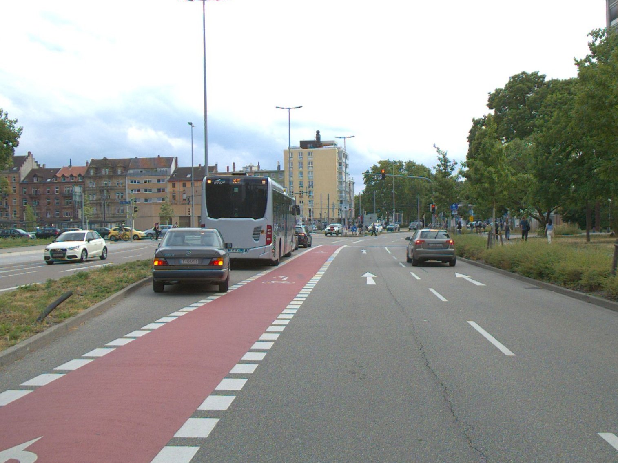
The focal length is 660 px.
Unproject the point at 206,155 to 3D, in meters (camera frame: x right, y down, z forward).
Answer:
(-5.11, -3.61, 33.08)

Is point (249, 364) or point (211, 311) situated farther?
point (211, 311)

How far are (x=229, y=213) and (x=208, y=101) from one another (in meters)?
11.9

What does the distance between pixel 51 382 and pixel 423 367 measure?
12.6 ft

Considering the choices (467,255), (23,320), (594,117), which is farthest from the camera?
(467,255)

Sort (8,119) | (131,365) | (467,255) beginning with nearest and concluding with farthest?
(131,365), (467,255), (8,119)

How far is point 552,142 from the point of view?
122ft

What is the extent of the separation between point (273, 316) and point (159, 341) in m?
2.76

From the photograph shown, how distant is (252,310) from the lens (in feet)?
39.8

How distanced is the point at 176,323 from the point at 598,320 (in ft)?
22.5

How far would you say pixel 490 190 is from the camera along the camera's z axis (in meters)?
27.4

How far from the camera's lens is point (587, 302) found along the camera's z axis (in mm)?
13349

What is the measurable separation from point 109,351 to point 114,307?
4.46 meters

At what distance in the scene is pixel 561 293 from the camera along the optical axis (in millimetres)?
15140

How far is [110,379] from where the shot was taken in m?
6.63

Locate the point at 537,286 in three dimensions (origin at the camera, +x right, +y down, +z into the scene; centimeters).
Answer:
(602, 139, 1709)

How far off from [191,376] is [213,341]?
2094 millimetres

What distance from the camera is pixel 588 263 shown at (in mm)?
15923

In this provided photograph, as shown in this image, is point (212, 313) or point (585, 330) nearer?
point (585, 330)

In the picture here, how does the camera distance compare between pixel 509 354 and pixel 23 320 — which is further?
pixel 23 320

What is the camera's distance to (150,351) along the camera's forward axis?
815cm

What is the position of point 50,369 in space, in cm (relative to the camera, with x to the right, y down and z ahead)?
(-274, 140, 717)

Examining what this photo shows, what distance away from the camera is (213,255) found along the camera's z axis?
14.4m
